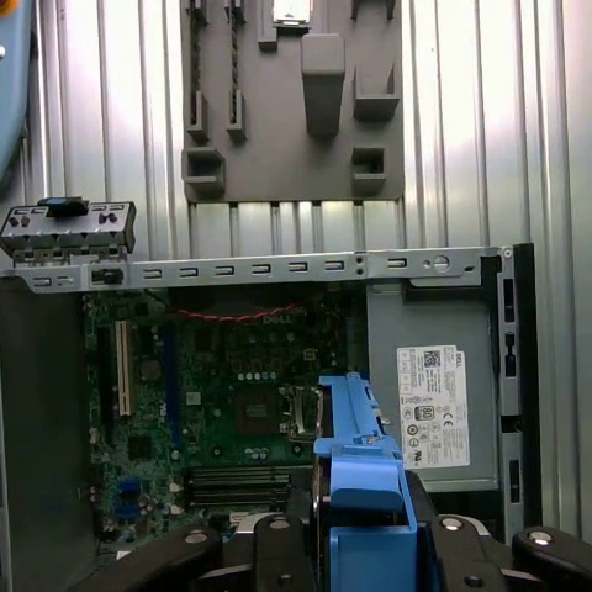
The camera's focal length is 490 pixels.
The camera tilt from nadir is 3°.
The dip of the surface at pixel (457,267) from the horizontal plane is 3°.
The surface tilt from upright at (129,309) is 86°.
